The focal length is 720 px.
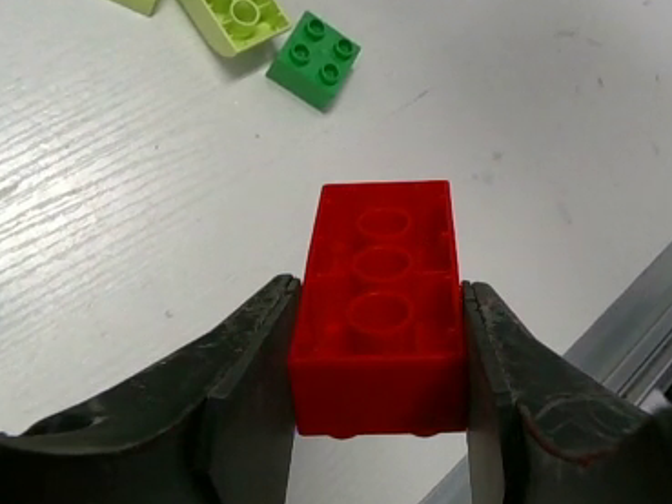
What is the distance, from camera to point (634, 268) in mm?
405

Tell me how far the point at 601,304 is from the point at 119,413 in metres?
0.35

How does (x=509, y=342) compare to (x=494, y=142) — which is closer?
(x=509, y=342)

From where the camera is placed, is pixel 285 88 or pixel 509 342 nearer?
pixel 509 342

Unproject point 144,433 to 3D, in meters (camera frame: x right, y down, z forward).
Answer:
(-0.019, 0.018, 0.074)

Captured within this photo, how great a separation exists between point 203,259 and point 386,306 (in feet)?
0.62

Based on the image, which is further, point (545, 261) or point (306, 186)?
point (545, 261)

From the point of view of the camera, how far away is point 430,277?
14.3 centimetres

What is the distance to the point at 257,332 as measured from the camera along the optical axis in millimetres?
113

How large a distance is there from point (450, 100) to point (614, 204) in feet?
0.39

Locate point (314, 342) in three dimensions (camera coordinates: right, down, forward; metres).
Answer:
(-0.004, 0.017, 0.133)

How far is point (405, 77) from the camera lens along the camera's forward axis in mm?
370

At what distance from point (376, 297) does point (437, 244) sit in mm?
23

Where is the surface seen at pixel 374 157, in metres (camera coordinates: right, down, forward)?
(0.019, -0.047, 0.355)

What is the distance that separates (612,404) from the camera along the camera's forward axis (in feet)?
0.26

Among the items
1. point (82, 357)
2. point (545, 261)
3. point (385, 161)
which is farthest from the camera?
point (545, 261)

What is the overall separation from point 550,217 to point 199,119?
0.641ft

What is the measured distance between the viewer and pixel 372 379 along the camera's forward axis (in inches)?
5.11

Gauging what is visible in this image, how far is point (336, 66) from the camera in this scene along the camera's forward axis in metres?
0.33

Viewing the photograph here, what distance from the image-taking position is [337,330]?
13.5 cm

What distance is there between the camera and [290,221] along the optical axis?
332mm

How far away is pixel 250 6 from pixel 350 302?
22.5 centimetres

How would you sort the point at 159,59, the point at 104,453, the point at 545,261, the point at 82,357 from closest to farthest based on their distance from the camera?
the point at 104,453 → the point at 82,357 → the point at 159,59 → the point at 545,261
